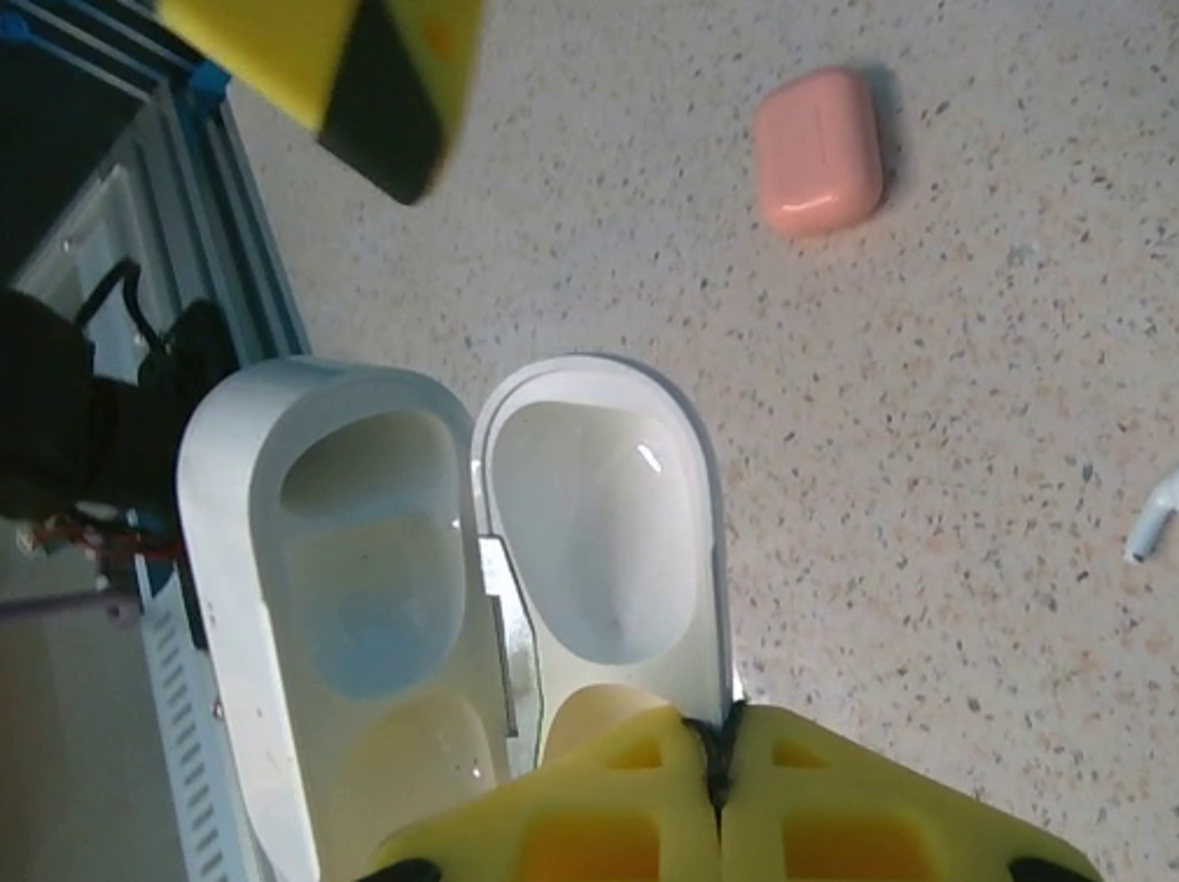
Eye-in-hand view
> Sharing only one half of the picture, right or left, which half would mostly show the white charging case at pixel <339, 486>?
Left
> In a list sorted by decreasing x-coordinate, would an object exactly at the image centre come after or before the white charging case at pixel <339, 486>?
Before
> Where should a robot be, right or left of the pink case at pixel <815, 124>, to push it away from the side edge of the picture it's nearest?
Right
